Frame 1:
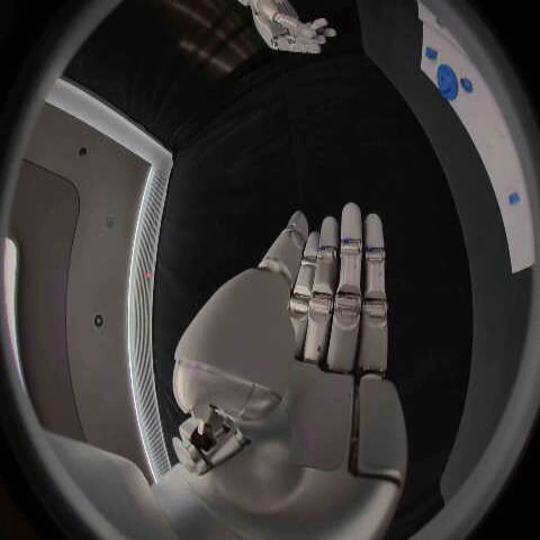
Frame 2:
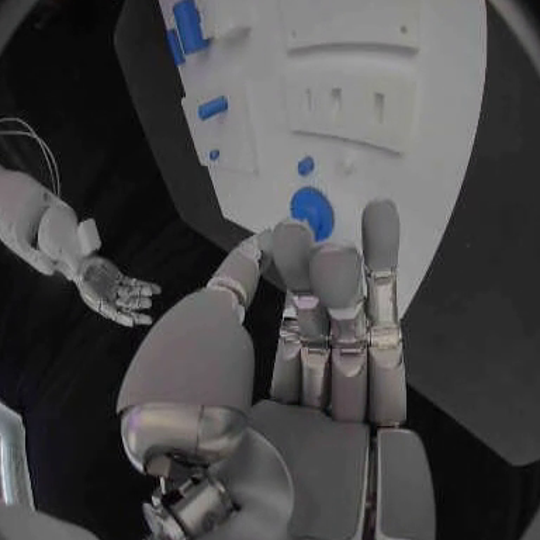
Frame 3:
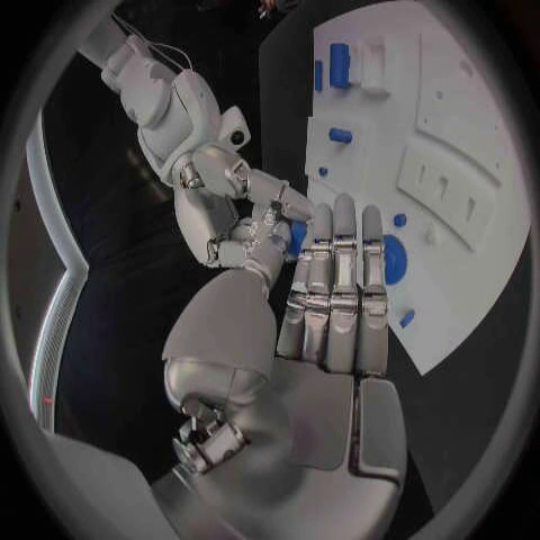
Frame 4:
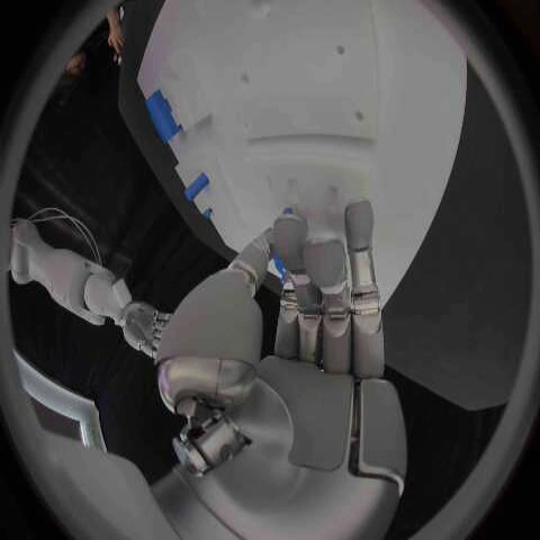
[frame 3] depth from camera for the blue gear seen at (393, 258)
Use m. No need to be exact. Approximately 0.17m.
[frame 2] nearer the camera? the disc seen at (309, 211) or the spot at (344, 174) The spot at (344, 174).
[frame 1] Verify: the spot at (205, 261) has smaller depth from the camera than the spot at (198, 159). Yes.
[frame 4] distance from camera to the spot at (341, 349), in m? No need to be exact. Approximately 0.08m.
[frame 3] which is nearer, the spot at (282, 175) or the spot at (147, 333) The spot at (282, 175).
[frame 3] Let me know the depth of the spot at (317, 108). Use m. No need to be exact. Approximately 0.23m.
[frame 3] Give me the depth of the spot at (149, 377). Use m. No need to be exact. Approximately 0.49m.
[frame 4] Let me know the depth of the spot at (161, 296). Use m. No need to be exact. Approximately 1.02m.
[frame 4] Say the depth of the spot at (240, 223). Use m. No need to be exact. Approximately 0.24m.
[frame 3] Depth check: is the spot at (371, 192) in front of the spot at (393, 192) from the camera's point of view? No.
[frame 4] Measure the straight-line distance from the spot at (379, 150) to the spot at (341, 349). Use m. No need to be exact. Approximately 0.10m.
